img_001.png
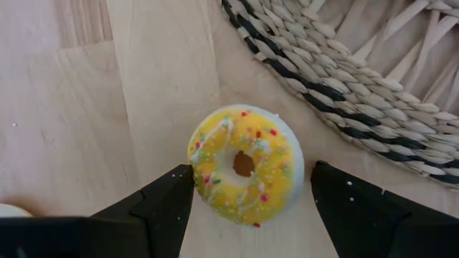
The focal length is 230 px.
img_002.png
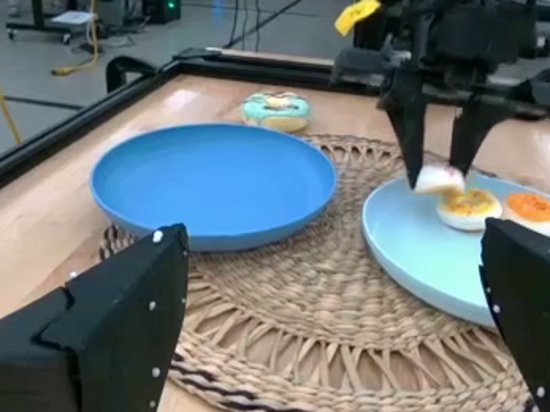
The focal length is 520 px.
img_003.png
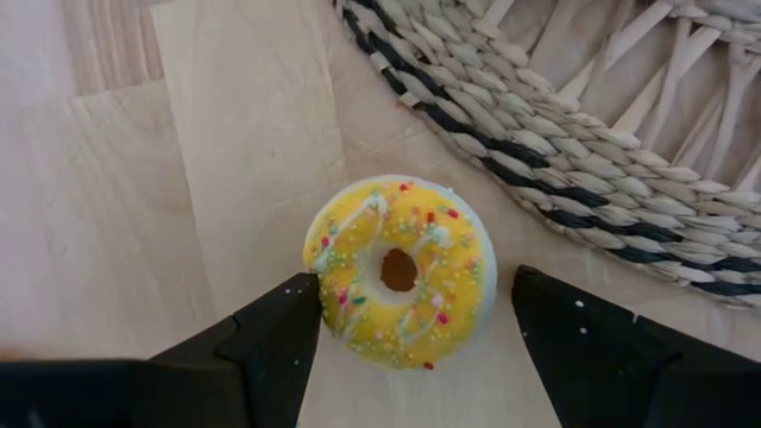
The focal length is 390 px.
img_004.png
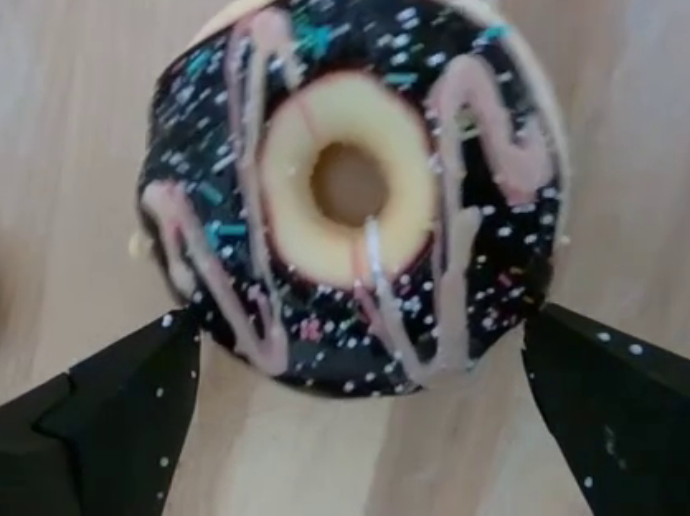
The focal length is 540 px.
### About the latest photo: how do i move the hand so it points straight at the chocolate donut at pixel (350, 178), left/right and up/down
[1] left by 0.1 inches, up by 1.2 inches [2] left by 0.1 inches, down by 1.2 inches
1

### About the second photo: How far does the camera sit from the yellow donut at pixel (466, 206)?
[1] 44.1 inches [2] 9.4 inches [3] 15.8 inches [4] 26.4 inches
3

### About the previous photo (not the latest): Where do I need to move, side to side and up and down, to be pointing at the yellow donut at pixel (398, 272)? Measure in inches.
left by 0.3 inches, up by 0.3 inches

